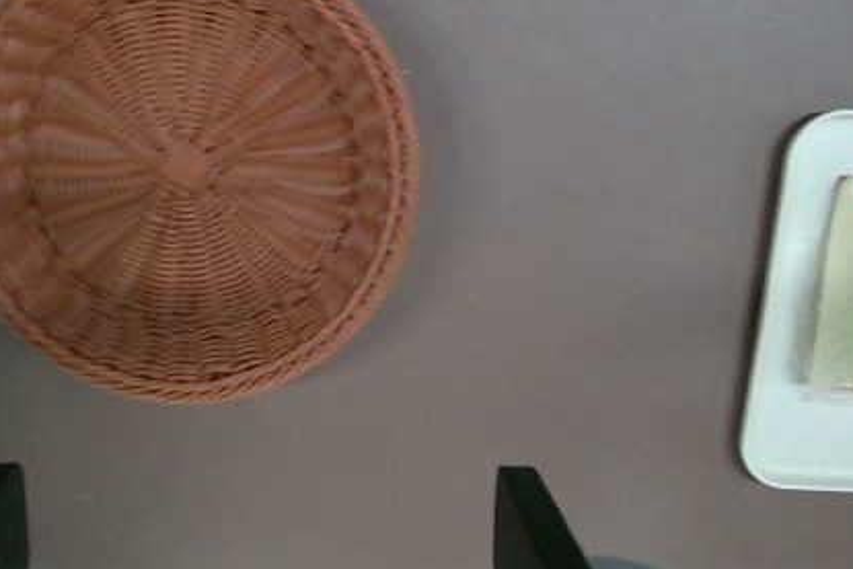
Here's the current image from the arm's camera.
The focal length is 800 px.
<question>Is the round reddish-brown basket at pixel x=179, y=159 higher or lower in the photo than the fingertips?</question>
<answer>Higher.</answer>
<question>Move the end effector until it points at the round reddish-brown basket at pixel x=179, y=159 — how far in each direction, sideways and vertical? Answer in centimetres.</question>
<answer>8.2 cm left and 3.3 cm up.</answer>
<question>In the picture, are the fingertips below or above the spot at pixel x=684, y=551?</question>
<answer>Above.</answer>
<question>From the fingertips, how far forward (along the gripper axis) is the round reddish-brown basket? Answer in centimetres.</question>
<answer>Approx. 37.0 cm.</answer>
